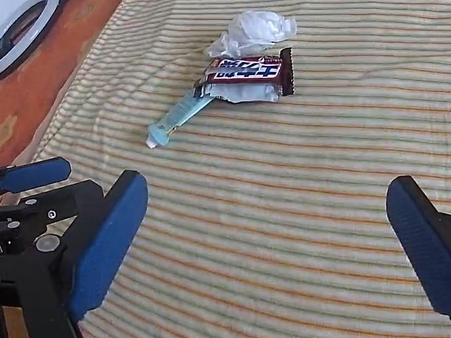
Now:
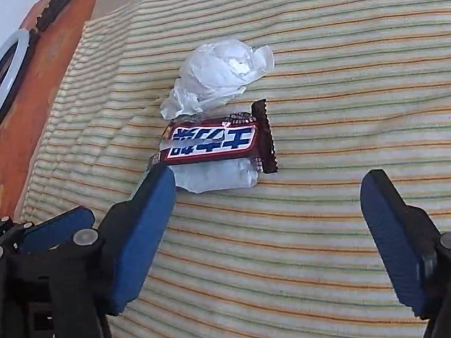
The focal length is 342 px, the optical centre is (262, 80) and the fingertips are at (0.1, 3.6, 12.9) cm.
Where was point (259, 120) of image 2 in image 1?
[284, 60]
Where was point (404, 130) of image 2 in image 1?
[380, 78]
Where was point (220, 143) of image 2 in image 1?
[255, 72]
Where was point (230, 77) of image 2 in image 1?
[267, 33]
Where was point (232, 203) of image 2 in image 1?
[255, 115]
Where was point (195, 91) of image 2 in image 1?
[239, 39]
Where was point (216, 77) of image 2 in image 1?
[257, 32]
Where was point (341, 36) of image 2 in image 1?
[343, 21]
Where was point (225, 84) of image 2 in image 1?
[262, 37]
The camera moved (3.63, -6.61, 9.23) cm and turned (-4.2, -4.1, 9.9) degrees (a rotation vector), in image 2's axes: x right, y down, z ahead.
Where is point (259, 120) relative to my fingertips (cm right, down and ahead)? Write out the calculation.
In image 1: (284, 60)
Lens distortion: small
Corrected for the turn = (284, 60) rotated by (4.2, 4.1, -9.9) degrees = (303, 29)
Parallax in y = 29 − 120 = -91 px
Pixels from centre = 29 − 80 = -51 px
Depth = (focal length × move down − pixels from centre × move ahead) / parallax = (342 × (-6.61) − (-51) × 9.23) / (-91) = (-2260.62 − (-470.73)) / (-91) = -1789.89 / (-91) = 19.7 cm
Right of the camera = (x − centre x) × depth / focal length = (259 − 262) × 19.7 / 342 = -0.2 cm
Down from the camera = (y − centre y) × depth / focal length = (120 − 80) × 19.7 / 342 = 2.3 cm
Offset = (right, down, depth) − fingertips = (-0.2, 2.3, 19.7) − (0.1, 3.6, 12.9) = (-0.3, -1.3, 6.8) cm
Would the fingertips close on that exact spot? no
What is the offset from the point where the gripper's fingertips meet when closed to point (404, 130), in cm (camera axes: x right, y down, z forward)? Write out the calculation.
In image 1: (380, 78)
Lens distortion: large, but it mostly cancels out here
Corrected for the turn = (380, 78) rotated by (4.2, 4.1, -9.9) degrees = (404, 29)
Parallax in y = 29 − 130 = -101 px
Pixels from centre = 29 − 80 = -51 px
Depth = (focal length × move down − pixels from centre × move ahead) / parallax = (342 × (-6.61) − (-51) × 9.23) / (-101) = (-2260.62 − (-470.73)) / (-101) = -1789.89 / (-101) = 17.7 cm
Right of the camera ≈ 7.9 cm
Down from the camera ≈ 2.8 cm
Offset = (right, down, depth) − fingertips = (7.9, 2.8, 17.7) − (0.1, 3.6, 12.9) = (7.8, -0.8, 4.8) cm
Would the fingertips close on that exact spot? no
